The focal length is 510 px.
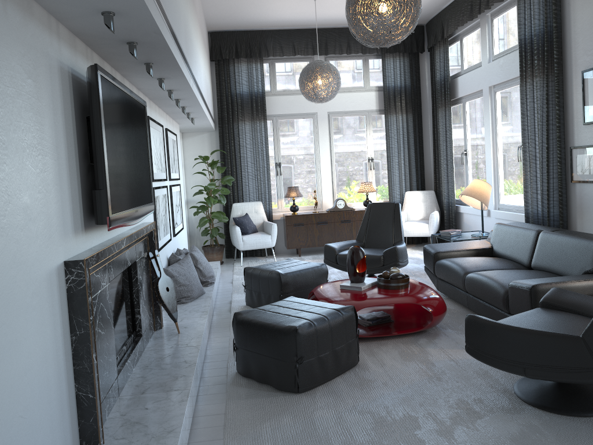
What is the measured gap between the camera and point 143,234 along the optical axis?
3.21 metres

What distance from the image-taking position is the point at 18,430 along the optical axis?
152 centimetres

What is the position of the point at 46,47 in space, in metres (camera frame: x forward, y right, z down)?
(1.96, -0.96, -0.59)

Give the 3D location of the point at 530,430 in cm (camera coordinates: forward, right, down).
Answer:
(227, 103, 101)

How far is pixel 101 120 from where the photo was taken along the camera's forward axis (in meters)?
2.23

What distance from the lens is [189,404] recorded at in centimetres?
249

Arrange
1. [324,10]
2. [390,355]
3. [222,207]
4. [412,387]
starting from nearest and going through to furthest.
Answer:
[412,387], [390,355], [324,10], [222,207]

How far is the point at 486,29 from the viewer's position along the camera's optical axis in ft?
20.0

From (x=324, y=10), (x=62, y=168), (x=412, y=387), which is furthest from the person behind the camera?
(x=324, y=10)

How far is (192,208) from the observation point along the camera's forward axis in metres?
7.58

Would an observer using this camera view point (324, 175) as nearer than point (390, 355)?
No

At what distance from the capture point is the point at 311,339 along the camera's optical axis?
9.27ft

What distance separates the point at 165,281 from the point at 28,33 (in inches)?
82.5

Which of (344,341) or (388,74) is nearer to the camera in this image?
(344,341)

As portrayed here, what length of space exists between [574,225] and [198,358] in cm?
361

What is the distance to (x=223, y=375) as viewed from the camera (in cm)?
314

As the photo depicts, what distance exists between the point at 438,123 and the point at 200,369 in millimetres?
5541

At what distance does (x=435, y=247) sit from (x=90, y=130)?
341 cm

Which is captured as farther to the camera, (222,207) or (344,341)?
(222,207)

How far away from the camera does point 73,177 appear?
7.13 feet

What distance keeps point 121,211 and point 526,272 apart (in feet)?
9.58

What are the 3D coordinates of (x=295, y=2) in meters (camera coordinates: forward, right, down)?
(6.35, -0.02, -2.47)

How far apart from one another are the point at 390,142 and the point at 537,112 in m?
2.91
